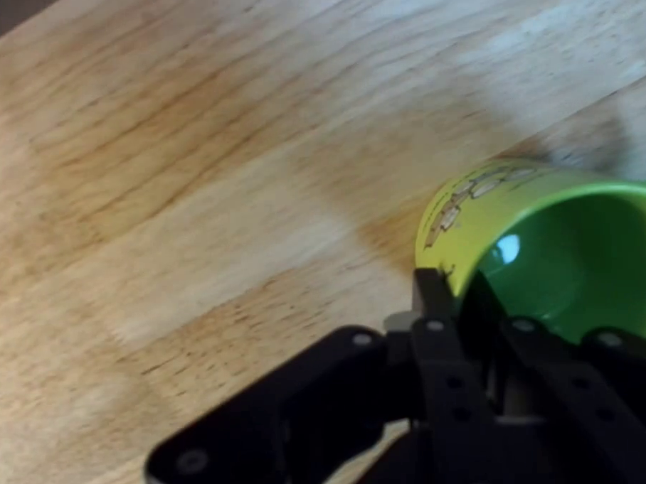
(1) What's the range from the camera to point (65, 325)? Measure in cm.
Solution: Roughly 25.5cm from the viewpoint.
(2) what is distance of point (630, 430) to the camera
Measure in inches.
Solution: Around 3.2in.
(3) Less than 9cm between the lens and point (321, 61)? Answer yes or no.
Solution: no
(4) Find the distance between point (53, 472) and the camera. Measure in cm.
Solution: The camera is 28.3cm from point (53, 472).
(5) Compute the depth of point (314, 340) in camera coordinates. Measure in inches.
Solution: About 10.2in.
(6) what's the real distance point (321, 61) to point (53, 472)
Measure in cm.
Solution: I'd say 25.0cm.
